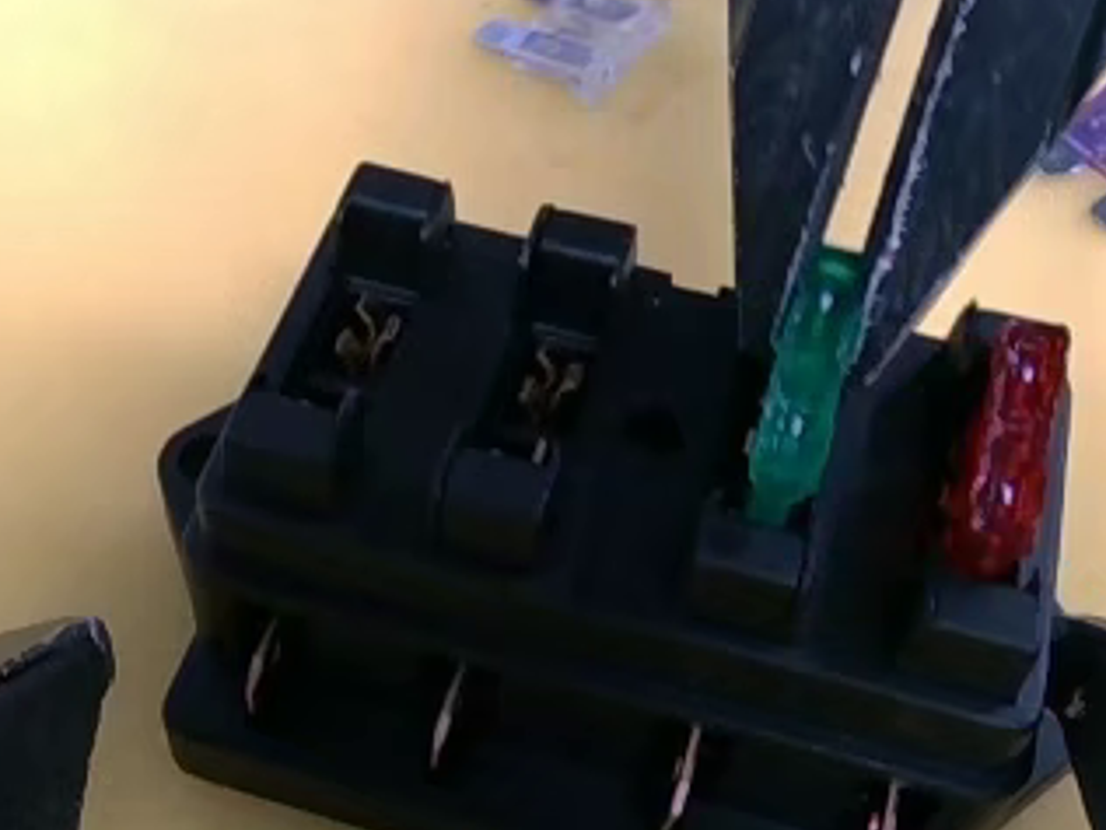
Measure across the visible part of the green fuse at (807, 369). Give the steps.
Real span ~ 2.1 cm
Edges: (769, 524), (838, 249)
Span in the image = sqrt((838 - 769)**2 + (524 - 249)**2) = 284 px
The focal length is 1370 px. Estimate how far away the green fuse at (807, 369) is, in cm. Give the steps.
Distance = focal length * real span / span in the image = 1370 * 2.1 / 284 = 10.1 cm
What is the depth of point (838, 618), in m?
0.095
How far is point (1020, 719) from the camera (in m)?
0.088
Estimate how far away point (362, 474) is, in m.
0.098
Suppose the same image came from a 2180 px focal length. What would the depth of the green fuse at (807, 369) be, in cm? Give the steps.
Distance = focal length * real span / span in the image = 2180 * 2.1 / 284 = 16.1 cm
